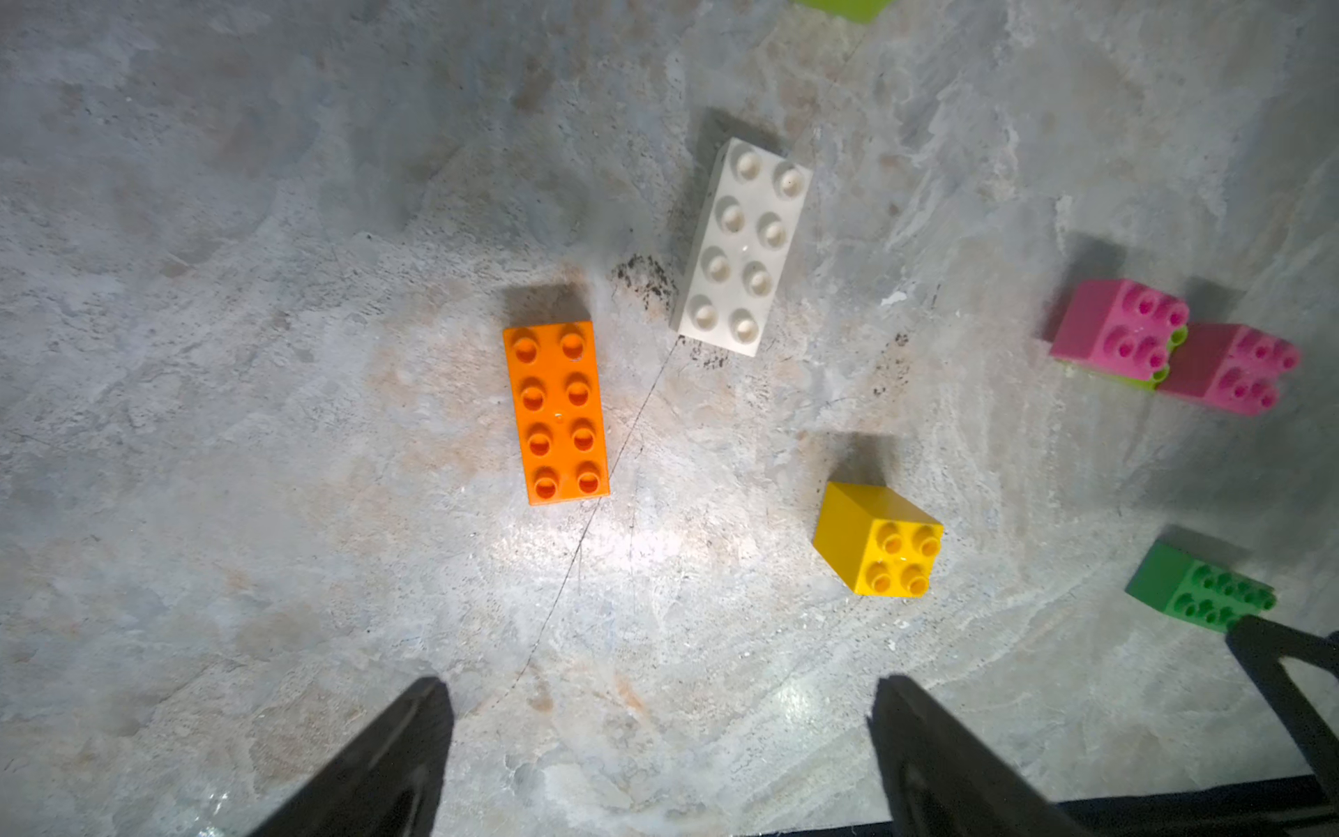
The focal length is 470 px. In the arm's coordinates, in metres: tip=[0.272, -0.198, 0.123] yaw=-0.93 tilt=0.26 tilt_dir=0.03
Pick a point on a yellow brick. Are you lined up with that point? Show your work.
Yellow brick: at (876, 538)
Going straight down, the gripper lands at: (623, 479)
Error right in the image ≈ 0.098 m
Error up in the image ≈ -0.016 m
Image right, in the arm's axes = (cos(yaw), sin(yaw)) = (cos(-0.93), sin(-0.93)) = (0.598, -0.802)
Image up, in the arm's axes = (-sin(yaw), cos(yaw)) = (0.802, 0.598)
Move = error right · image right + error up · image up = 0.098 · (0.598, -0.802) + (-0.016) · (0.802, 0.598) = (0.046, -0.088) m
Goal = tip + move = (0.272, -0.198) + (0.046, -0.088) = (0.318, -0.286) m
Length of the move = √(0.046² + (-0.088)²) = 0.099 m
Lined up (within 0.02 m)? 0.099 ≥ 0.02, so no
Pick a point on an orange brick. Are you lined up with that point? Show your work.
Orange brick: at (551, 353)
Going straight down, the gripper lands at: (623, 479)
Error right in the image ≈ -0.026 m
Error up in the image ≈ 0.054 m
Image right, in the arm's axes = (cos(yaw), sin(yaw)) = (cos(-0.93), sin(-0.93)) = (0.598, -0.802)
Image up, in the arm's axes = (-sin(yaw), cos(yaw)) = (0.802, 0.598)
Move = error right · image right + error up · image up = -0.026 · (0.598, -0.802) + 0.054 · (0.802, 0.598) = (0.028, 0.053) m
Goal = tip + move = (0.272, -0.198) + (0.028, 0.053) = (0.300, -0.145) m
Length of the move = √(0.028² + 0.053²) = 0.060 m
Lined up (within 0.02 m)? 0.060 ≥ 0.02, so no
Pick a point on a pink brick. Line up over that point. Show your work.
Pink brick: at (1123, 318)
Going straight down, the gripper lands at: (623, 479)
Error right in the image ≈ 0.203 m
Error up in the image ≈ 0.063 m
Image right, in the arm's axes = (cos(yaw), sin(yaw)) = (cos(-0.93), sin(-0.93)) = (0.598, -0.802)
Image up, in the arm's axes = (-sin(yaw), cos(yaw)) = (0.802, 0.598)
Move = error right · image right + error up · image up = 0.203 · (0.598, -0.802) + 0.063 · (0.802, 0.598) = (0.172, -0.125) m
Goal = tip + move = (0.272, -0.198) + (0.172, -0.125) = (0.444, -0.323) m
Length of the move = √(0.172² + (-0.125)²) = 0.213 m
Lined up before moving (within 0.02 m)? 0.213 ≥ 0.02, so no
